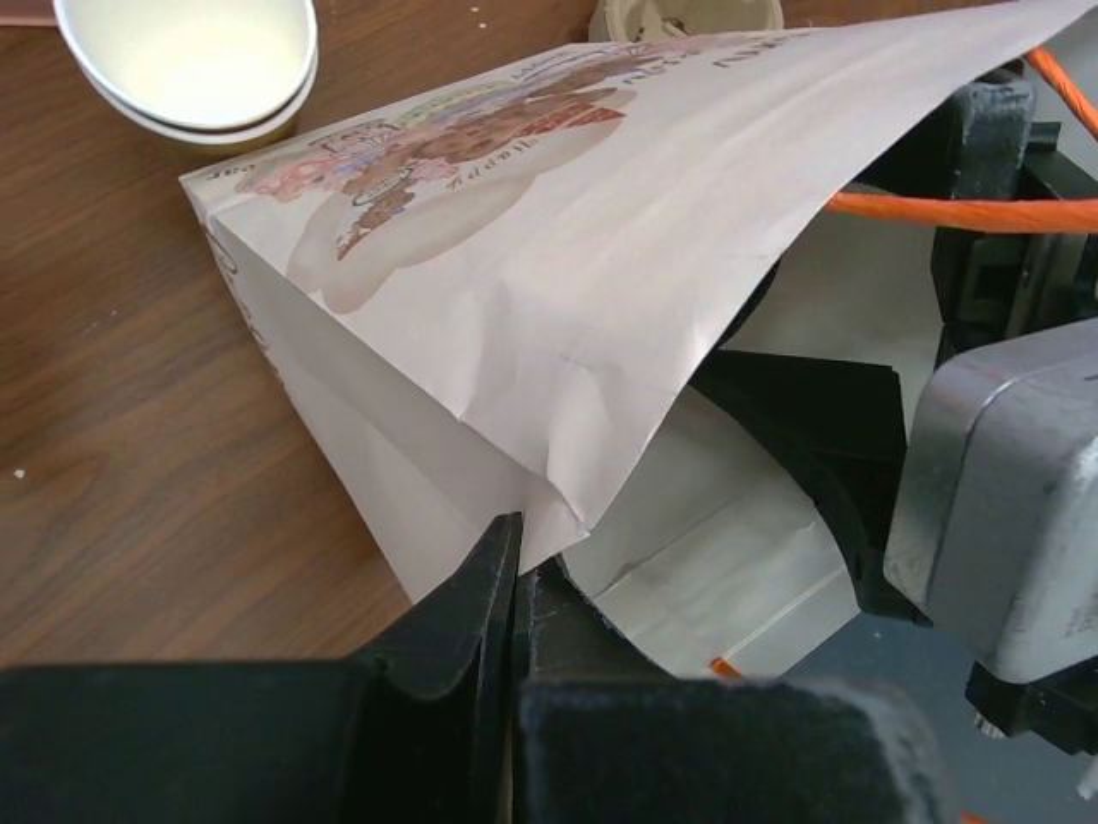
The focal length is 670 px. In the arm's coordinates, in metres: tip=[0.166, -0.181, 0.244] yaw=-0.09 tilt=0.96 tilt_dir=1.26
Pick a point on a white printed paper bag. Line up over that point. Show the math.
White printed paper bag: pixel (517, 258)
Spot straight below the gripper: (406, 495)
Offset right in the image ≈ -0.005 m (measured parallel to the ground, though from here the point appears right of the landing spot)
Offset up in the image ≈ 0.057 m
Image right, in the arm's axes = (cos(yaw), sin(yaw)) = (cos(-0.09), sin(-0.09)) = (0.996, -0.090)
Image up, in the arm's axes = (-sin(yaw), cos(yaw)) = (0.090, 0.996)
Move = offset right × image right + offset up × image up = -0.005 × (0.996, -0.090) + 0.057 × (0.090, 0.996) = (0.000, 0.057) m
Target = tip + move = (0.166, -0.181) + (0.000, 0.057) = (0.166, -0.124) m
Length of the move = √(0.000² + 0.057²) = 0.057 m
Lined up to begin with (within 0.02 m)? 0.057 ≥ 0.02, so no
